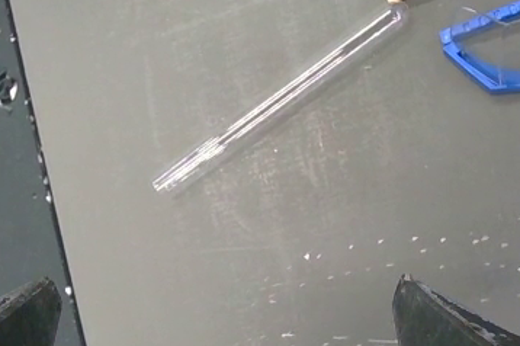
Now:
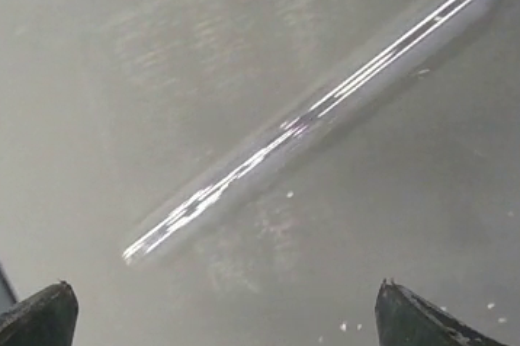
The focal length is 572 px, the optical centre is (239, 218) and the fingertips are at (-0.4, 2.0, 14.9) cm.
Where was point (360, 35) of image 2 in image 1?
[327, 43]
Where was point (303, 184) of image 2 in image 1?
[285, 142]
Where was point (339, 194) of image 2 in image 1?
[308, 149]
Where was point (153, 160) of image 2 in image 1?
[183, 123]
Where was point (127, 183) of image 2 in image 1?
[161, 140]
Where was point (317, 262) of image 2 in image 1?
[290, 202]
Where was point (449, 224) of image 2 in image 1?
[383, 173]
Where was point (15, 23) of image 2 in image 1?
[107, 30]
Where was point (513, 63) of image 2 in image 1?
[421, 60]
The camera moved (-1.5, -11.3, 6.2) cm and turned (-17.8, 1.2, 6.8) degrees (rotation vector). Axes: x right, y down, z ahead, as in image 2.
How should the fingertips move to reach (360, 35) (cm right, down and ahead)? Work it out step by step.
Match in image 1: (327, 43)
Lens distortion: small
Without the rotation = (327, 43) rotated by (17.8, -1.2, -6.8) degrees = (292, -189)
Shift in y = -189 - 35 = -224 px
Pixels from centre = -189 - 218 = -407 px
Depth = (focal length · move down - pixels from centre · move ahead) / shift = (572 · (-11.3) - (-407) · 6.2) / (-224) = (-6463.6 - (-2523.4)) / (-224) = -3940.2 / (-224) = 17.6 cm
Right of the camera = (x - centre x) · depth / focal length = (360 - 239) · 17.6 / 572 = 3.7 cm
Down from the camera = (y - centre y) · depth / focal length = (35 - 218) · 17.6 / 572 = -5.6 cm
Offset = (right, down, depth) - fingertips = (3.7, -5.6, 17.6) - (-0.4, 2.0, 14.9) = (4.1, -7.6, 2.7) cm
Between the fingers? no
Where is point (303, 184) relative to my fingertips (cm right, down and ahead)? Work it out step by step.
Match in image 1: (285, 142)
Lens distortion: small
Without the rotation = (285, 142) rotated by (17.8, -1.2, -6.8) degrees = (255, -57)
Shift in y = -57 - 184 = -241 px
Pixels from centre = -57 - 218 = -275 px
Depth = (focal length · move down - pixels from centre · move ahead) / shift = (572 · (-11.3) - (-275) · 6.2) / (-241) = (-6463.6 - (-1705)) / (-241) = -4758.6 / (-241) = 19.7 cm
Right of the camera = (x - centre x) · depth / focal length = (303 - 239) · 19.7 / 572 = 2.2 cm
Down from the camera = (y - centre y) · depth / focal length = (184 - 218) · 19.7 / 572 = -1.2 cm
Offset = (right, down, depth) - fingertips = (2.2, -1.2, 19.7) - (-0.4, 2.0, 14.9) = (2.6, -3.2, 4.8) cm
Between the fingers? no
